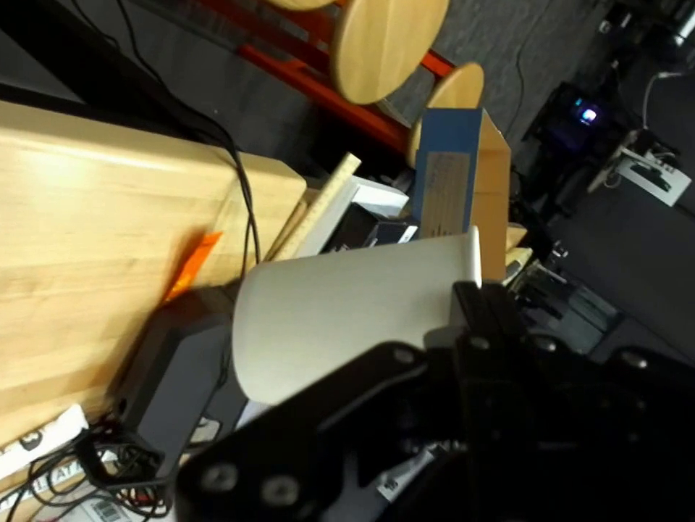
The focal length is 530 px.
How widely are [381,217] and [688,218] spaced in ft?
16.209

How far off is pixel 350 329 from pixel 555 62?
4.296 m

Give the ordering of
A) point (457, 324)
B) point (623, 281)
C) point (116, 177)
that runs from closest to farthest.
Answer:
point (457, 324)
point (116, 177)
point (623, 281)

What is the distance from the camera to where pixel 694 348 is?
183.46 inches

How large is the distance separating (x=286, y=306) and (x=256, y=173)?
0.268m

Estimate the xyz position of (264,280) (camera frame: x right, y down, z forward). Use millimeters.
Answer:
(-29, 7, 193)

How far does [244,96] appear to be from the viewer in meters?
1.776

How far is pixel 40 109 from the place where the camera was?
29.6 centimetres

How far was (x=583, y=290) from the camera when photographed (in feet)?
16.994

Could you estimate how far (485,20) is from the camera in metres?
2.646

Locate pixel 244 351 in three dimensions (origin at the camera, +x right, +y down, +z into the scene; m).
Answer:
(-0.035, 0.031, 0.185)

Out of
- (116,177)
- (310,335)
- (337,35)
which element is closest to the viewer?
(310,335)

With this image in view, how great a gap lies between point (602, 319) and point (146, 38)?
494.9 cm

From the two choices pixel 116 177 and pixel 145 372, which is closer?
pixel 116 177

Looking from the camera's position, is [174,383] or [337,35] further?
[337,35]

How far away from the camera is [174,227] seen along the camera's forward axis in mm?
388

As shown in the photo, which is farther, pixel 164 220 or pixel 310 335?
pixel 164 220

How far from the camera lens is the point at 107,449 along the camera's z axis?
46.3 centimetres

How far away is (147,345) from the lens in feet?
1.394

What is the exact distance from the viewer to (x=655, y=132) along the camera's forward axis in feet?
14.900

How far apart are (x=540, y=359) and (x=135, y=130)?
1.024 ft

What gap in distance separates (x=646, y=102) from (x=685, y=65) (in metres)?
0.406

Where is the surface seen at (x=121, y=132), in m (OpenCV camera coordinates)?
(-0.137, -0.078, 0.335)
